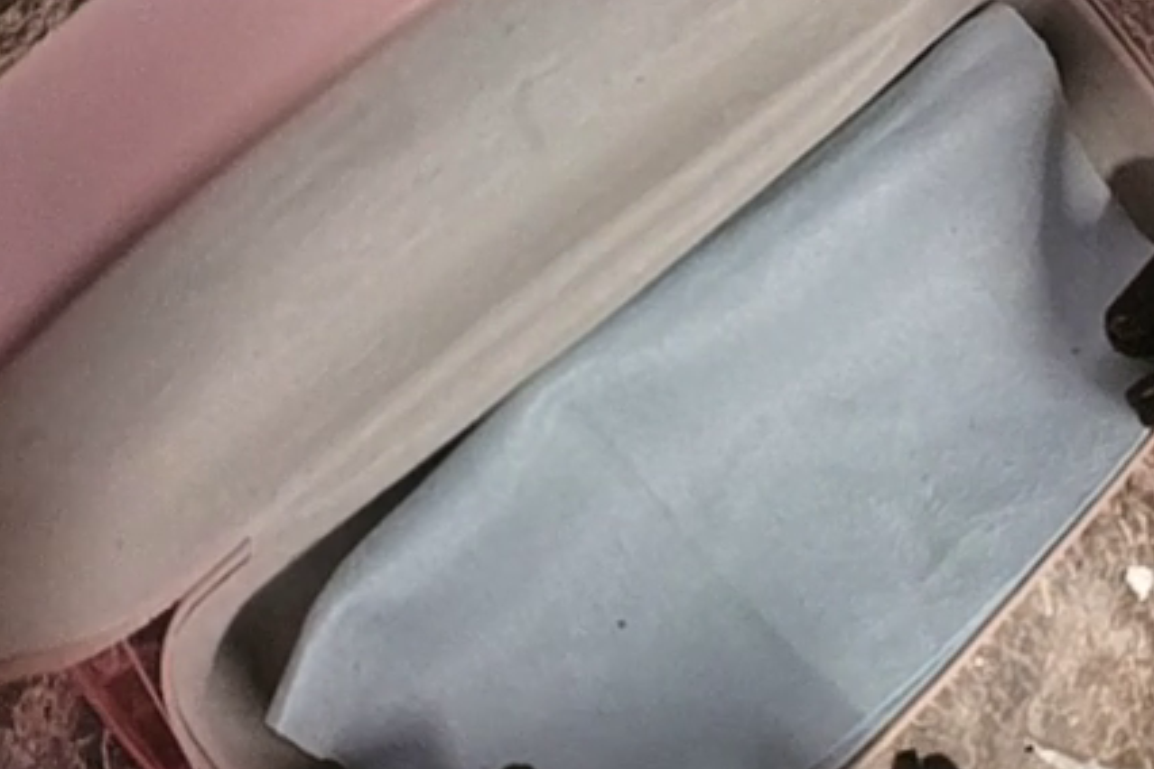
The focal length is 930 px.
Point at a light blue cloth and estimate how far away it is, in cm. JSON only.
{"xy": [732, 529], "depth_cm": 11.6}
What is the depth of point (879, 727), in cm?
10.6
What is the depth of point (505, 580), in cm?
10.8
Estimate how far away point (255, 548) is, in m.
0.098
